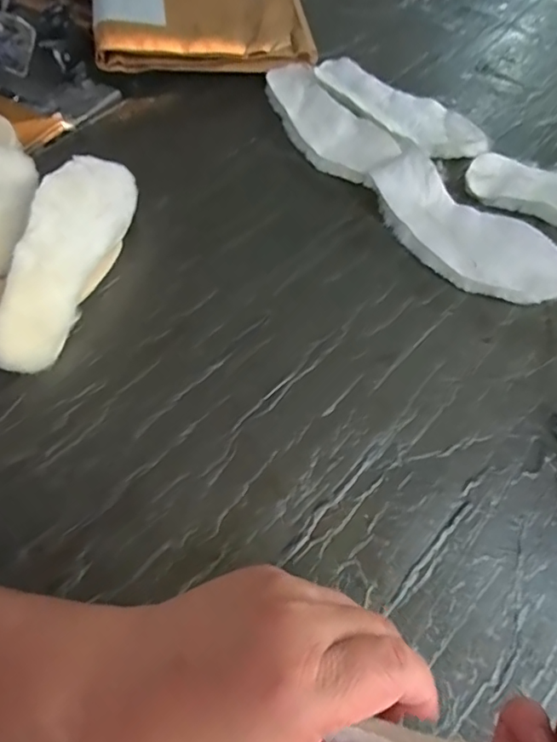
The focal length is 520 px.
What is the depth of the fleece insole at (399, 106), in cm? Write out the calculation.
Endpoints: (317, 66), (479, 154)
Real span: about 23.4 cm
Span in pixels = sqrt((479 - 317)^2 + (154 - 66)^2) = 184 px
Depth = focal length * real span / span in pixels = 520 * 23.4 / 184 = 66.1 cm
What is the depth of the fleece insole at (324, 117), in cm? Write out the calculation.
Endpoints: (267, 72), (378, 166)
Real span: about 18.3 cm
Span in pixels = sqrt((378 - 267)^2 + (166 - 72)^2) = 145 px
Depth = focal length * real span / span in pixels = 520 * 18.3 / 145 = 65.6 cm
